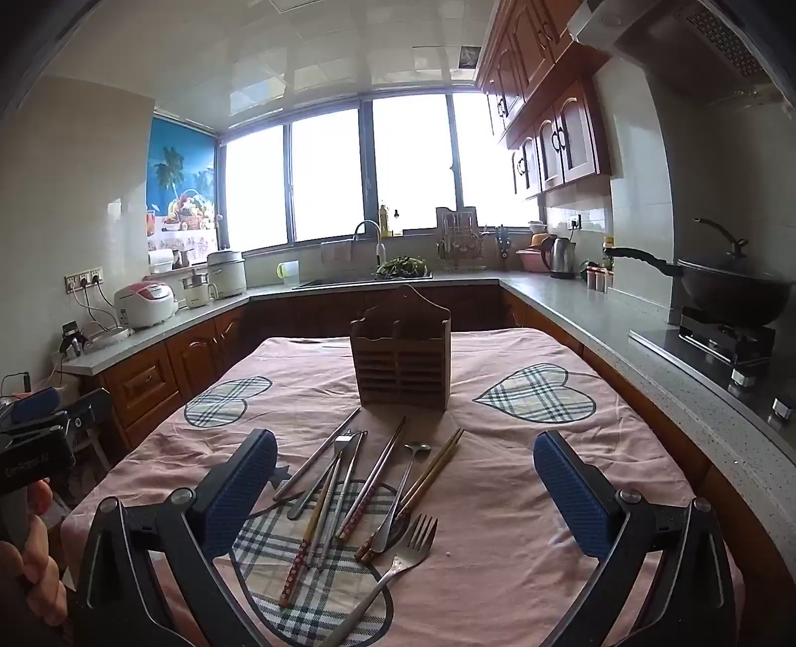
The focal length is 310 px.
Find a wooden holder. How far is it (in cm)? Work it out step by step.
Location: (402, 338)
Endpoints: (399, 403), (402, 286)
Span in the image = √((402 - 399)² + (403 - 286)²) = 117 px
True span ≈ 18.8 cm
Depth = focal length × true span / span in the image = 310 × 18.8 / 117 = 49.8 cm
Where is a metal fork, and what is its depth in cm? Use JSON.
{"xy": [416, 544], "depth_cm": 23.6}
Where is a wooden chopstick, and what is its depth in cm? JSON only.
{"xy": [299, 558], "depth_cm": 21.7}
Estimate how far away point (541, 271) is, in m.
1.694
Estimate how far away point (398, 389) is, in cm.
47.5
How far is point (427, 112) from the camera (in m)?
1.898
